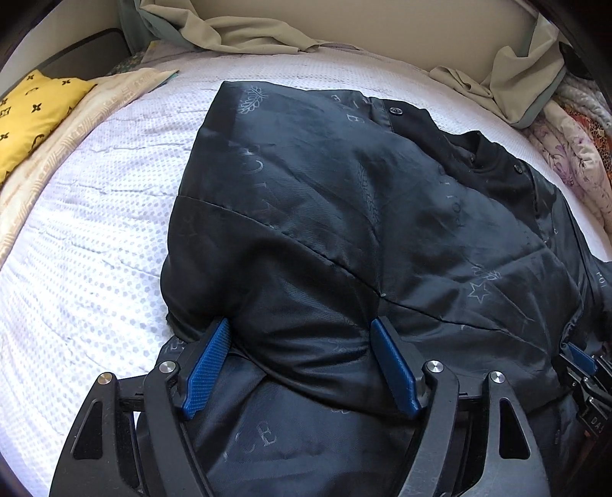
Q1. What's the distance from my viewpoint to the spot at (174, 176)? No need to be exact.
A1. 0.18 metres

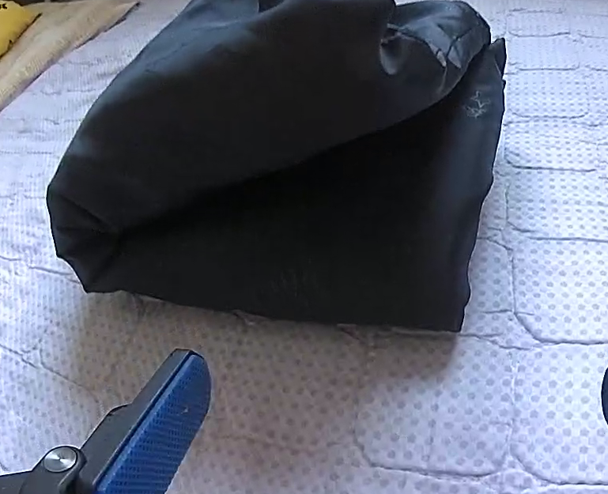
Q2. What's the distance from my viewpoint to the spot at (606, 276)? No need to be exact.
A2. 0.23 metres

